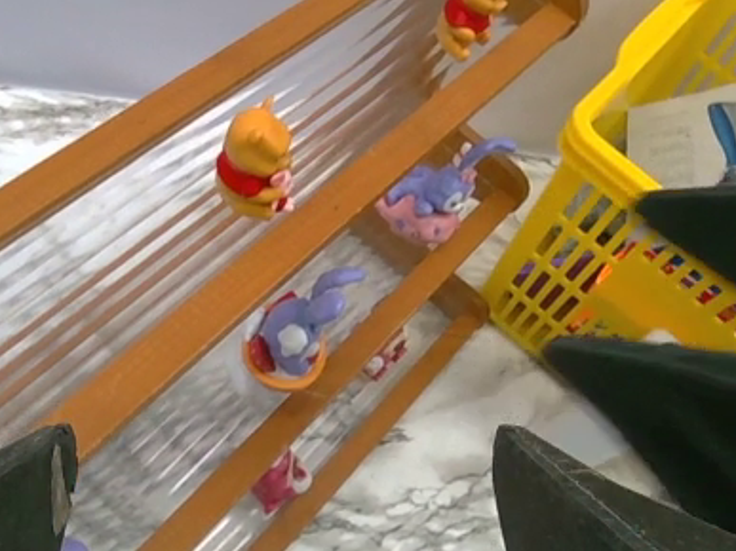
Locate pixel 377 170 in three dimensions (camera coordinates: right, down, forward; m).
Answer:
(0.004, -0.048, 0.351)

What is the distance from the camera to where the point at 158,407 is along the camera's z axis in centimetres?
55.4

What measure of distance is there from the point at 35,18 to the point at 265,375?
42.9 centimetres

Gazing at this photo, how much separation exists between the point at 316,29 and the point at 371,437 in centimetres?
31.5

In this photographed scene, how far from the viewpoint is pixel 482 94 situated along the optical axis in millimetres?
403

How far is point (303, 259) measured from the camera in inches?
12.38

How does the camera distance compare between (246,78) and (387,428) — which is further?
(387,428)

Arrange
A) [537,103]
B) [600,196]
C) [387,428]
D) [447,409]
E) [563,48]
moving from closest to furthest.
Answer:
[600,196], [387,428], [447,409], [563,48], [537,103]

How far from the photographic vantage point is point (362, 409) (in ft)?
1.996

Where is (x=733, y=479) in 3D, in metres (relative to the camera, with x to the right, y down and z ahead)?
(0.106, 0.059, 0.218)

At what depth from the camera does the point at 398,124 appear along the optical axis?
14.72 inches

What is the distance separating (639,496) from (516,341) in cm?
59.3

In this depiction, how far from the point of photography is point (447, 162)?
56.9cm

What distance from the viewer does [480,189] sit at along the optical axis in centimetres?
57.1

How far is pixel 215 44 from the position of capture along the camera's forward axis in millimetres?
677

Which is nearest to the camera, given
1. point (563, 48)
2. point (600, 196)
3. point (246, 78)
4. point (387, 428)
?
point (246, 78)

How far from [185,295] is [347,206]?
0.083 metres

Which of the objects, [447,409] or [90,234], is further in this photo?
[447,409]

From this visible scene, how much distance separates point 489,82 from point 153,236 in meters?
0.203

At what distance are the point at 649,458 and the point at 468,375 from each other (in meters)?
0.431

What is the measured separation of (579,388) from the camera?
0.237 metres

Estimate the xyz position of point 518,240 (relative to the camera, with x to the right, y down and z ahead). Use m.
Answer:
(0.118, -0.027, 0.604)

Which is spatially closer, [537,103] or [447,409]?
[447,409]
